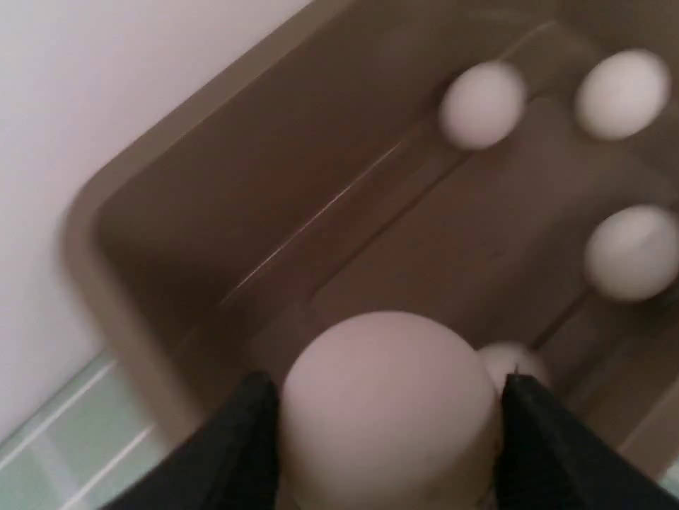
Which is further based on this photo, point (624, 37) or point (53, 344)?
point (624, 37)

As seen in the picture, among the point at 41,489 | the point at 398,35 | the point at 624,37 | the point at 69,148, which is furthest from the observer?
the point at 624,37

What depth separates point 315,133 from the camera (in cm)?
29.6

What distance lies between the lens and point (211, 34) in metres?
0.259

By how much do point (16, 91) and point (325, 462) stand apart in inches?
7.37

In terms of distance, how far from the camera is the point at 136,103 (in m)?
0.258

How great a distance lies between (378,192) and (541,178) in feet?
0.278

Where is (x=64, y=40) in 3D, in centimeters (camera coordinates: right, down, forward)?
(-9.2, -7.2, 22.3)

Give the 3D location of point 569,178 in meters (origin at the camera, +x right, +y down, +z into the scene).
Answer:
(0.117, -0.039, 0.321)

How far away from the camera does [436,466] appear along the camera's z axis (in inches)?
3.72

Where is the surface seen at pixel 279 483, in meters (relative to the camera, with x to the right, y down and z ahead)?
(-0.010, 0.040, 0.113)

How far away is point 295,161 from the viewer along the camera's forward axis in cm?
30.1

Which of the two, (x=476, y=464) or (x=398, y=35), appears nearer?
(x=476, y=464)

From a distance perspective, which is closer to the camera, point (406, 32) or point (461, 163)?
point (406, 32)

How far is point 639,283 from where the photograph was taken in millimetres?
280

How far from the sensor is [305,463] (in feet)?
0.324

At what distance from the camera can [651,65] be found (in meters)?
0.308

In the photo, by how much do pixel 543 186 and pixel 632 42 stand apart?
0.101 meters

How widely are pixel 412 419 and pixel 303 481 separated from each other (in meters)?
0.020

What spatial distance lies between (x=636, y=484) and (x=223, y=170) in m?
0.229

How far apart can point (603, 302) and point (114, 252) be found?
21.9cm

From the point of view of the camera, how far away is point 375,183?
34.2cm

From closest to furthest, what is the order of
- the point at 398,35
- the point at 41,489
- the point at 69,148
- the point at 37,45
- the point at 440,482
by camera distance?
the point at 440,482 → the point at 37,45 → the point at 69,148 → the point at 398,35 → the point at 41,489
